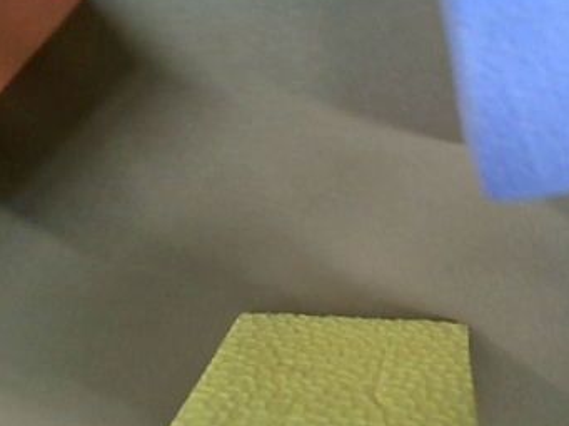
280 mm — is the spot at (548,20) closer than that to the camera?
Yes

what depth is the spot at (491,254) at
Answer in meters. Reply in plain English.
Measured from the camera, the spot at (491,254) is 0.156 m away.

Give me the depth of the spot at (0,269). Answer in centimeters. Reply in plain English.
Seen from the camera, the spot at (0,269) lies at a depth of 19.0 cm.

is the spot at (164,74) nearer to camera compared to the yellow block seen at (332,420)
No

